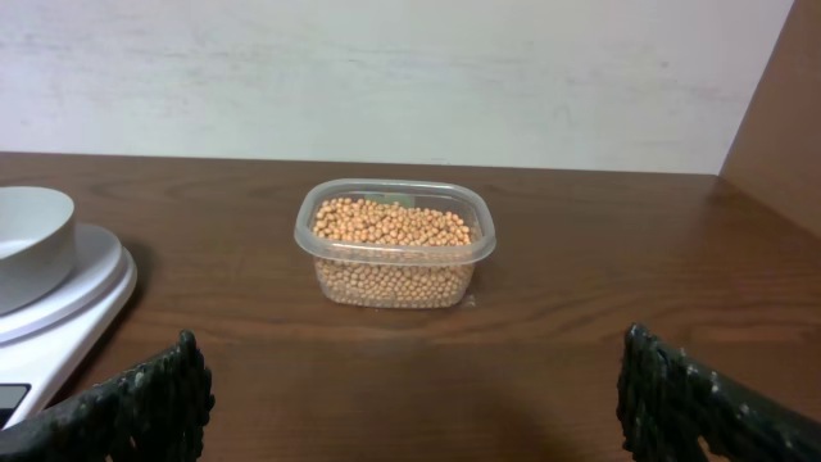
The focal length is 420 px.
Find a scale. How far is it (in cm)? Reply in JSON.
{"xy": [53, 329], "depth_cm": 27.9}
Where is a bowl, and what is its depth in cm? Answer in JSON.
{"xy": [39, 249], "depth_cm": 26.4}
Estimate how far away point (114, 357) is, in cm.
30.0
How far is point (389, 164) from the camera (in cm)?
61.6
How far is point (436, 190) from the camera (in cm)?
39.8
